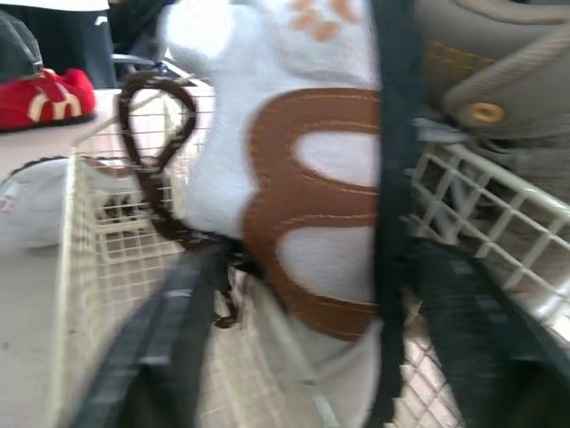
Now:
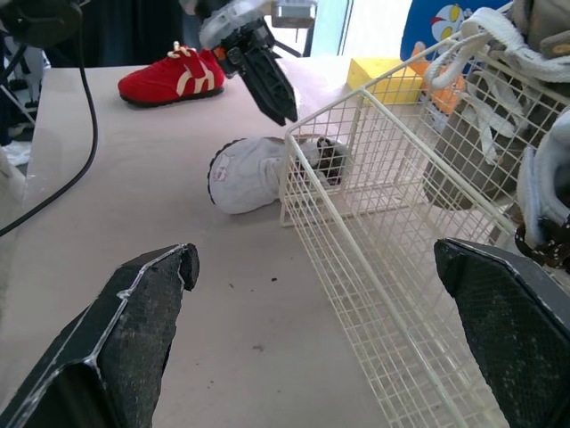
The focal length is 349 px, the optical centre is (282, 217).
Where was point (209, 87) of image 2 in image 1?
[75, 113]
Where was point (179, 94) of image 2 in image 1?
[33, 119]
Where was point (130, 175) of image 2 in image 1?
out of view
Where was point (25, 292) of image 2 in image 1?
out of view
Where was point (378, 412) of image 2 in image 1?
out of view
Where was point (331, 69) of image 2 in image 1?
hidden
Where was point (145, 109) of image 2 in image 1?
out of view
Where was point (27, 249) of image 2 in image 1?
out of view
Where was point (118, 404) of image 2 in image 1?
on the gripper
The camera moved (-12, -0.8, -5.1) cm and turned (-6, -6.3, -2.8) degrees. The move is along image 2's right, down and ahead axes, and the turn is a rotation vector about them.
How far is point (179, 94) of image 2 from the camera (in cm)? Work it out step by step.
Match in image 1: (33, 119)
Lens distortion: small
Corrected for the turn = (33, 119) rotated by (6, 6.3, 2.8) degrees = (85, 76)
Shift in x = 85 - 179 = -94 px
Pixels from centre = 85 - 282 = -197 px
Depth = (focal length × move right - pixels from centre × move ahead) / shift = (349 × (-12) - (-197) × (-5.1)) / (-94) = (-4188 - 1004.7) / (-94) = -5192.7 / (-94) = 55.2 cm
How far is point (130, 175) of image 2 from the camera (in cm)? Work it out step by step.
Match in image 1: out of view, so can't triangulate
Depth by eye ≈ 42.2 cm
